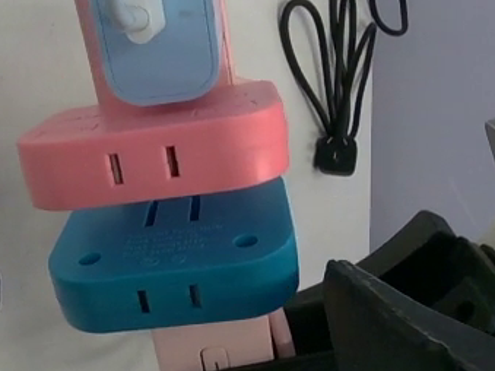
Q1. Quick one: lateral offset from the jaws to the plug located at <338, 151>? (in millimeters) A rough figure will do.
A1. right by 144 mm

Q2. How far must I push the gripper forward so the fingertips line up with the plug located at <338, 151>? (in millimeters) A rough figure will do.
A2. 288 mm

